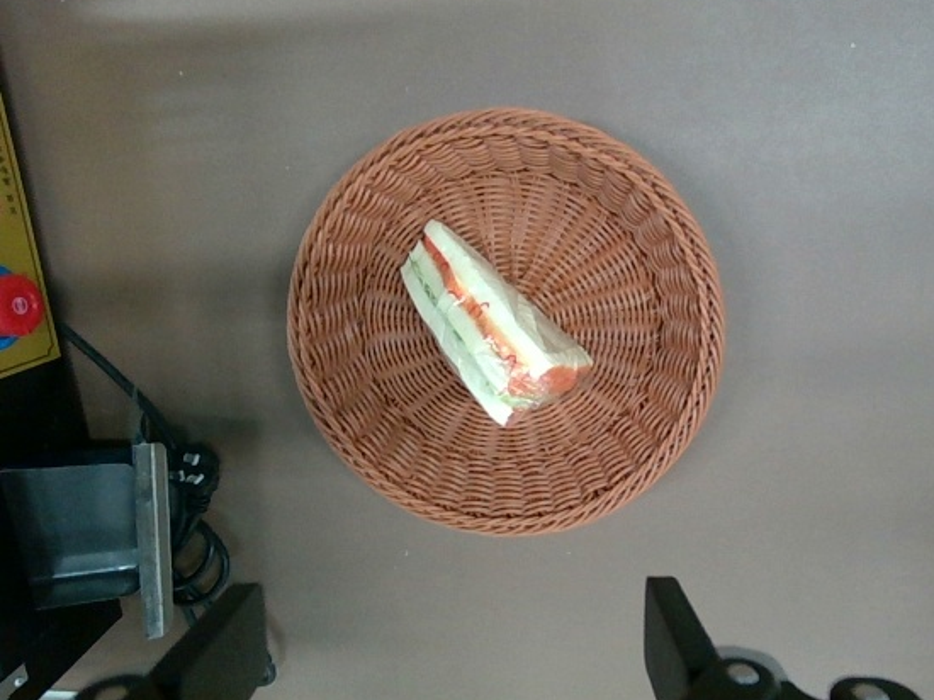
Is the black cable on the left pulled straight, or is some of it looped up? Some of it is looped up.
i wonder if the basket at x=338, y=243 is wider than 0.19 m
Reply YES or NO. YES
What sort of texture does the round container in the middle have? Woven, like wicker
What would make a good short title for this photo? Sandwich in a wicker basket
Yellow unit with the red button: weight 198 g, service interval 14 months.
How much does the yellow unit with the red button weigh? 198 g
